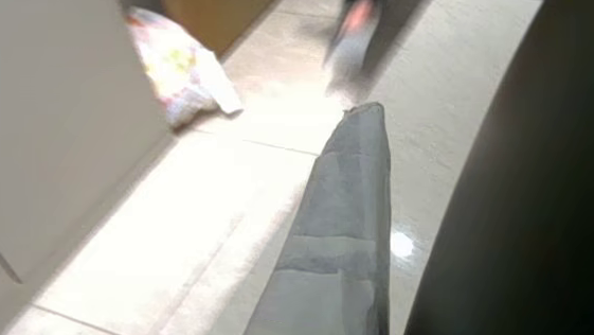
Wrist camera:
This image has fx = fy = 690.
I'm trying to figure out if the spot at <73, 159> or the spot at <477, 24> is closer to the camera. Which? the spot at <477, 24>
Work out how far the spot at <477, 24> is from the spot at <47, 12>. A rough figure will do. 1.1 m
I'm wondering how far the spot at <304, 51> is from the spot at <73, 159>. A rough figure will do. 0.8 m
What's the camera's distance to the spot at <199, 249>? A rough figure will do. 1.6 m
